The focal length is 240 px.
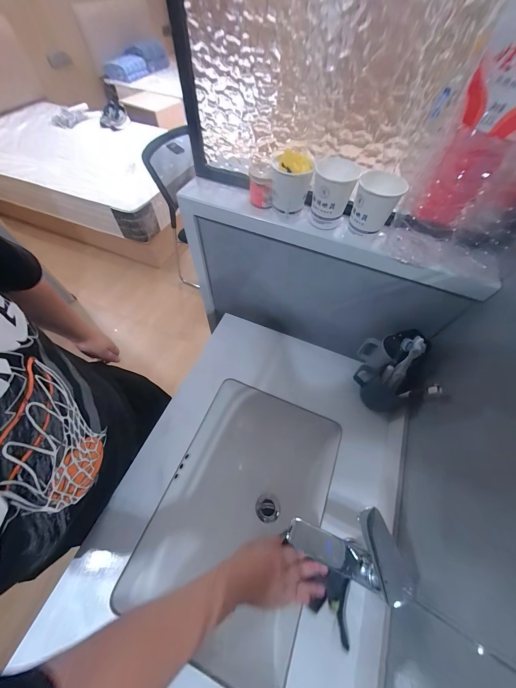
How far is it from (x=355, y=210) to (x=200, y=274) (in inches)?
17.53

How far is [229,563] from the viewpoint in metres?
0.365

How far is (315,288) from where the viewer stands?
568 mm

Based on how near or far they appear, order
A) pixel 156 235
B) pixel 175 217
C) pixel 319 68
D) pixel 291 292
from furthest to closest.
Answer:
pixel 156 235
pixel 175 217
pixel 291 292
pixel 319 68

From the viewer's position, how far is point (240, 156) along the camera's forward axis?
45.2cm

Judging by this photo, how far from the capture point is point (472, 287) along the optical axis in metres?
0.380

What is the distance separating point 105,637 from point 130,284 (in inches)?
84.99

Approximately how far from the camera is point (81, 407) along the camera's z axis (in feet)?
0.959

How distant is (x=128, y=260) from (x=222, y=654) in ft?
7.141

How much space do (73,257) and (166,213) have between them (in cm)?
103.5

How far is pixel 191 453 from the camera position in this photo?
0.539 metres

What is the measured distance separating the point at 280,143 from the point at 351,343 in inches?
18.72

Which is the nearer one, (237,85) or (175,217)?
(237,85)

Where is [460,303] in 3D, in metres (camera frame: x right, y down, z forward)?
(0.353, -0.070, 0.412)

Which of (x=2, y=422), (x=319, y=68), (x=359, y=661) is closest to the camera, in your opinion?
(x=2, y=422)

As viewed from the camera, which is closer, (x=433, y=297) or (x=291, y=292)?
(x=433, y=297)

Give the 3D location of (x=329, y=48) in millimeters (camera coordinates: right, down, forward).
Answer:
(92, -377, 302)

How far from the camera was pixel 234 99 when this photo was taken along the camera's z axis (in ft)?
1.259

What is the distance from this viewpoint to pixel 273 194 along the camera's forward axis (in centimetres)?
42.0

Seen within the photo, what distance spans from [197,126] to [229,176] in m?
0.092

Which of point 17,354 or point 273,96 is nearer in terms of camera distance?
point 17,354

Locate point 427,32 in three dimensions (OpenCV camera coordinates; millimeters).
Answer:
(172, -314, 239)

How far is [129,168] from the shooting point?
1.525 m
